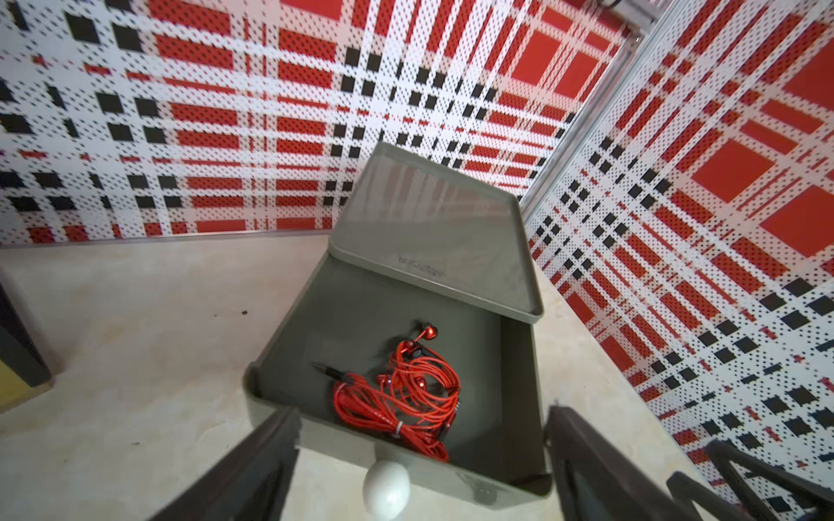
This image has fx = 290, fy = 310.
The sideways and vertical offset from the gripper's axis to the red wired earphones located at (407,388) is 1 centimeter to the left and 10 centimeters down.
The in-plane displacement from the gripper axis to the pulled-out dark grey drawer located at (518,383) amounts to 8 centimeters to the right and 11 centimeters down.
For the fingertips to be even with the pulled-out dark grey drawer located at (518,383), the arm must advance 11 centimeters.
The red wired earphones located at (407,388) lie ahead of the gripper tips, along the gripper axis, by 10 centimeters.
